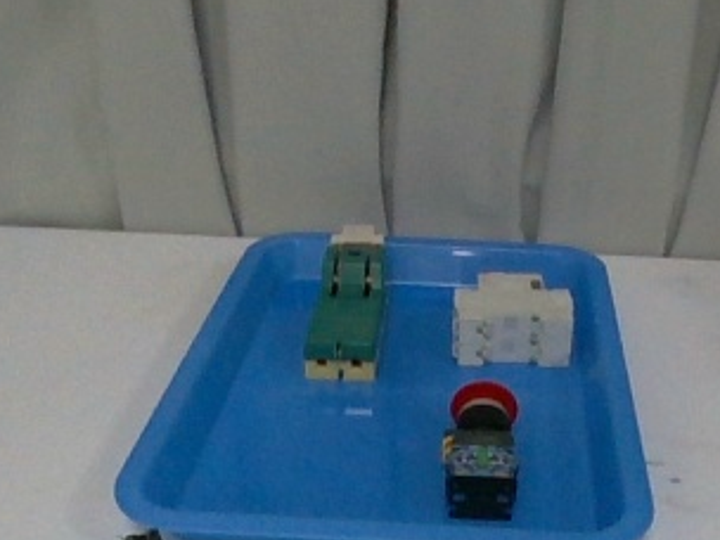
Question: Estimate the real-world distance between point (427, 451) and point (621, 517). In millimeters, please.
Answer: 129 millimeters or so.

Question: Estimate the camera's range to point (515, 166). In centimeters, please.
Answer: 70 centimeters, roughly.

